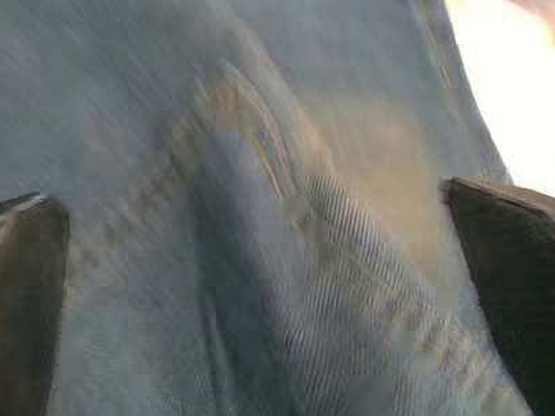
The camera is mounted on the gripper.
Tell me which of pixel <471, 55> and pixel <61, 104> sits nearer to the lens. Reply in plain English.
Comparing pixel <471, 55> with pixel <61, 104>, the nearer to the camera is pixel <61, 104>.
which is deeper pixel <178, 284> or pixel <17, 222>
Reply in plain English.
Of pixel <178, 284> and pixel <17, 222>, the more distant from the viewpoint is pixel <178, 284>.
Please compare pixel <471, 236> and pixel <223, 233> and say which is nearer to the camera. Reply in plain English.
From the camera's viewpoint, the closer of pixel <471, 236> and pixel <223, 233> is pixel <471, 236>.
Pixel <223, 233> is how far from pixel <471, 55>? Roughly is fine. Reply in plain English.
From pixel <471, 55> to pixel <223, 233> it is 20cm.
